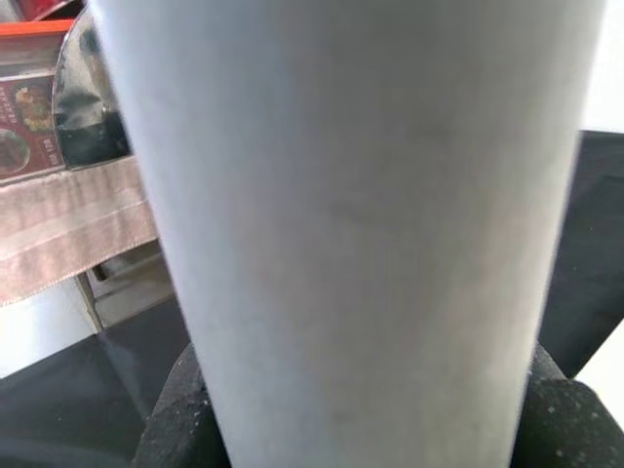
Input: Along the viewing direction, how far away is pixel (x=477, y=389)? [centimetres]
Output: 5.7 centimetres
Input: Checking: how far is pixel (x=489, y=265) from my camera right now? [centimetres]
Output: 4.7 centimetres
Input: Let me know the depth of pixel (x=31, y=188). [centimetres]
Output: 65.4 centimetres
